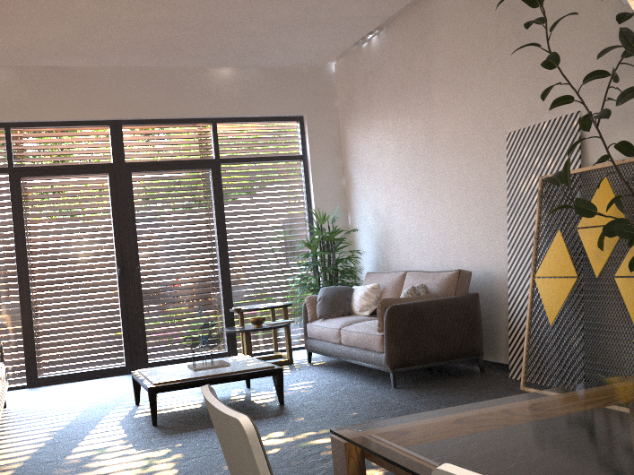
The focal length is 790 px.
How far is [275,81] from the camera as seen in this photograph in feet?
32.2

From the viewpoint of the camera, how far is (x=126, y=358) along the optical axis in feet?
30.1

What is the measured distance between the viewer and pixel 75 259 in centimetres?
912

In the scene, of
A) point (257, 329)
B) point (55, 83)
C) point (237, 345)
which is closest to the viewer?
point (257, 329)

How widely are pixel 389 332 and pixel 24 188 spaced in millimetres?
4737

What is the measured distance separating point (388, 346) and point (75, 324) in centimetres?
417

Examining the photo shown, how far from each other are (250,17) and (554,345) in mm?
4064

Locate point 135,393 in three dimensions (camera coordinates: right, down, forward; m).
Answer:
(-1.56, 1.36, 6.97)

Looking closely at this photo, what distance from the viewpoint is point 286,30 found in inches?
314

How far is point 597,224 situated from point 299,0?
11.1 feet

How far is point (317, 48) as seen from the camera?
346 inches

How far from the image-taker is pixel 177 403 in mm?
6848

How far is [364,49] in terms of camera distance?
361 inches

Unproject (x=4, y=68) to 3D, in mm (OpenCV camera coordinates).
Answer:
(-3374, -1831, 8809)

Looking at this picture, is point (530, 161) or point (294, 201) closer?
point (530, 161)

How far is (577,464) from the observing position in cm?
148

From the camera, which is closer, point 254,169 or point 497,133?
point 497,133

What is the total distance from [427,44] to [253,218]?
10.7 ft

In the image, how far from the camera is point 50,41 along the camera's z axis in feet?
25.4

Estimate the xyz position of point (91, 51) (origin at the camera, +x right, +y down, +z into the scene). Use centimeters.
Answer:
(-228, -189, 819)

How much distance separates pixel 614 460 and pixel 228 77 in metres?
8.62

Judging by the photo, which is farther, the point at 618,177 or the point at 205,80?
the point at 205,80

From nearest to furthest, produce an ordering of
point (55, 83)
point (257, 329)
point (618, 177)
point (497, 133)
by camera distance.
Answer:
point (618, 177)
point (497, 133)
point (257, 329)
point (55, 83)
